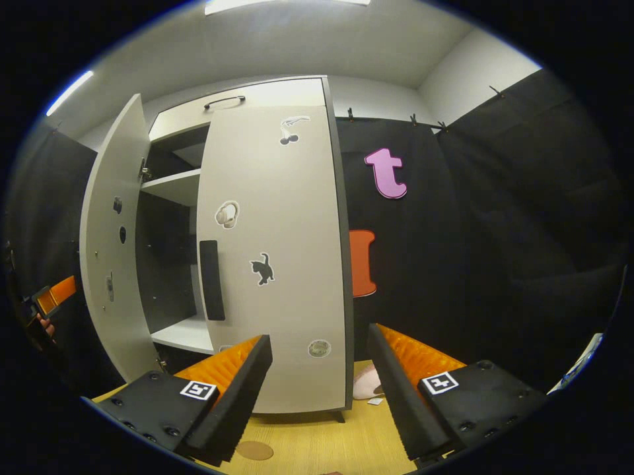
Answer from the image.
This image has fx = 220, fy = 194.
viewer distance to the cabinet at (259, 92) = 16.7 inches
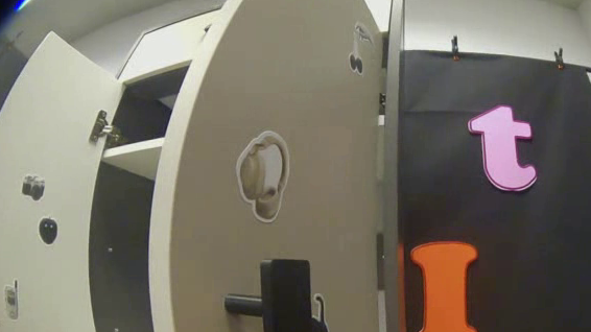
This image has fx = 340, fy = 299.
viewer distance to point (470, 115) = 32.7 inches
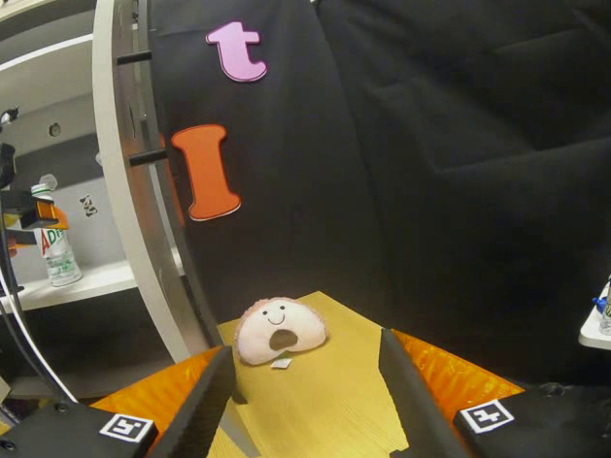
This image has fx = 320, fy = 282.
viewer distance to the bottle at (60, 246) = 17.3 inches
